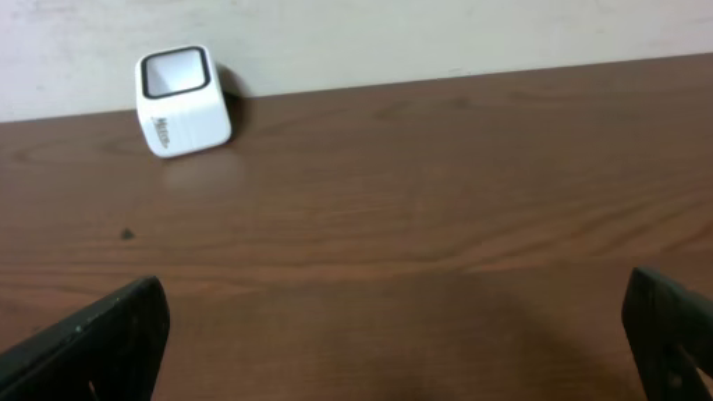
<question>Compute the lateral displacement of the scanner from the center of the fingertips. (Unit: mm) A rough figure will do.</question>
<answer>Left: 216 millimeters.</answer>
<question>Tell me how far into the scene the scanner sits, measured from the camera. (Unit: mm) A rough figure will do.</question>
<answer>Approx. 468 millimeters.</answer>
